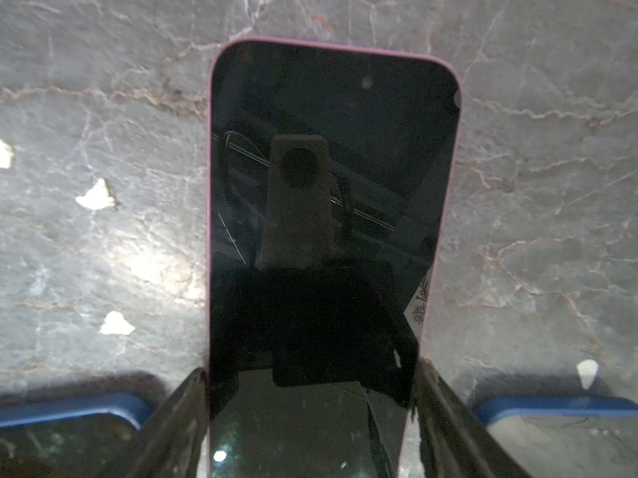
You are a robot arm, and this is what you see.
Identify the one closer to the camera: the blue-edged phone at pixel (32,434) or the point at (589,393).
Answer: When the blue-edged phone at pixel (32,434) and the point at (589,393) are compared by distance to the camera, the closer is the blue-edged phone at pixel (32,434).
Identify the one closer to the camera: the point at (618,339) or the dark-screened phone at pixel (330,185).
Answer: When the point at (618,339) and the dark-screened phone at pixel (330,185) are compared by distance to the camera, the closer is the dark-screened phone at pixel (330,185).
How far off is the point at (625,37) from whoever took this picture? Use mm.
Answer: The z-distance from the camera to the point at (625,37) is 88 mm.
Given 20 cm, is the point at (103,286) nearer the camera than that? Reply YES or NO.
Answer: YES
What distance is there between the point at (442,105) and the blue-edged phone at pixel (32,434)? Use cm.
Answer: The point at (442,105) and the blue-edged phone at pixel (32,434) sit about 16.4 cm from each other.
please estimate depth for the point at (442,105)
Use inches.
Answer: The estimated depth of the point at (442,105) from the camera is 3.4 in.
